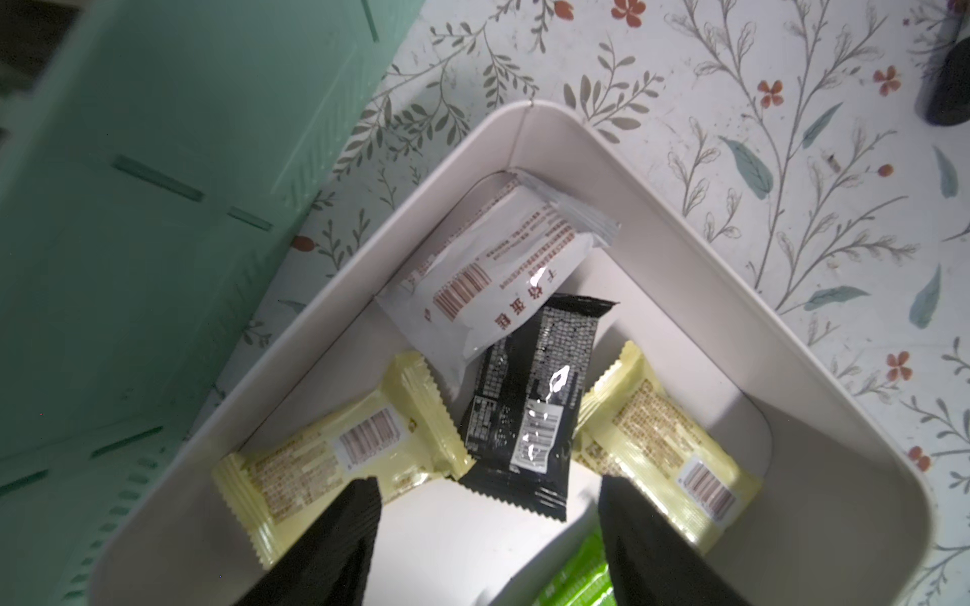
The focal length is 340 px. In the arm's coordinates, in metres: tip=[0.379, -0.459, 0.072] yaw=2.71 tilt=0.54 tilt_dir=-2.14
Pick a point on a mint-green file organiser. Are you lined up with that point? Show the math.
Mint-green file organiser: at (158, 235)
Going straight down, the gripper lands at: (476, 445)
Offset right in the picture ≈ -0.082 m
Offset up in the picture ≈ 0.066 m
Picture right, in the arm's axes = (cos(yaw), sin(yaw)) = (cos(2.71), sin(2.71)) = (-0.908, 0.418)
Picture up, in the arm's axes = (-sin(yaw), cos(yaw)) = (-0.418, -0.908)
Move = offset right × picture right + offset up × picture up = -0.082 × (-0.908, 0.418) + 0.066 × (-0.418, -0.908) = (0.047, -0.094) m
Goal = tip + move = (0.379, -0.459) + (0.047, -0.094) = (0.426, -0.553) m
Length of the move = √(0.047² + (-0.094)²) = 0.105 m
Lined up (within 0.02 m)? 0.105 ≥ 0.02, so no
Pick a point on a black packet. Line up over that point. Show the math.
Black packet: at (529, 409)
Going straight down, the gripper lands at: (476, 445)
Offset right in the picture ≈ 0.021 m
Offset up in the picture ≈ 0.013 m
Picture right, in the arm's axes = (cos(yaw), sin(yaw)) = (cos(2.71), sin(2.71)) = (-0.908, 0.418)
Picture up, in the arm's axes = (-sin(yaw), cos(yaw)) = (-0.418, -0.908)
Move = offset right × picture right + offset up × picture up = 0.021 × (-0.908, 0.418) + 0.013 × (-0.418, -0.908) = (-0.025, -0.003) m
Goal = tip + move = (0.379, -0.459) + (-0.025, -0.003) = (0.354, -0.462) m
Length of the move = √((-0.025)² + (-0.003)²) = 0.025 m
Lined up before moving (within 0.02 m)? 0.025 ≥ 0.02, so no
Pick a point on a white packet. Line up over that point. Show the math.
White packet: at (487, 277)
Going straight down, the gripper lands at: (476, 445)
Offset right in the picture ≈ 0.005 m
Offset up in the picture ≈ 0.062 m
Picture right, in the arm's axes = (cos(yaw), sin(yaw)) = (cos(2.71), sin(2.71)) = (-0.908, 0.418)
Picture up, in the arm's axes = (-sin(yaw), cos(yaw)) = (-0.418, -0.908)
Move = offset right × picture right + offset up × picture up = 0.005 × (-0.908, 0.418) + 0.062 × (-0.418, -0.908) = (-0.030, -0.054) m
Goal = tip + move = (0.379, -0.459) + (-0.030, -0.054) = (0.349, -0.513) m
Length of the move = √((-0.030)² + (-0.054)²) = 0.062 m
Lined up before moving (within 0.02 m)? 0.062 ≥ 0.02, so no
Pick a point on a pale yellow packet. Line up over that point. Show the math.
Pale yellow packet: at (336, 457)
Going straight down, the gripper lands at: (476, 445)
Offset right in the picture ≈ -0.054 m
Offset up in the picture ≈ -0.004 m
Picture right, in the arm's axes = (cos(yaw), sin(yaw)) = (cos(2.71), sin(2.71)) = (-0.908, 0.418)
Picture up, in the arm's axes = (-sin(yaw), cos(yaw)) = (-0.418, -0.908)
Move = offset right × picture right + offset up × picture up = -0.054 × (-0.908, 0.418) + (-0.004) × (-0.418, -0.908) = (0.051, -0.019) m
Goal = tip + move = (0.379, -0.459) + (0.051, -0.019) = (0.430, -0.478) m
Length of the move = √(0.051² + (-0.019)²) = 0.054 m
Lined up before moving (within 0.02 m)? 0.054 ≥ 0.02, so no
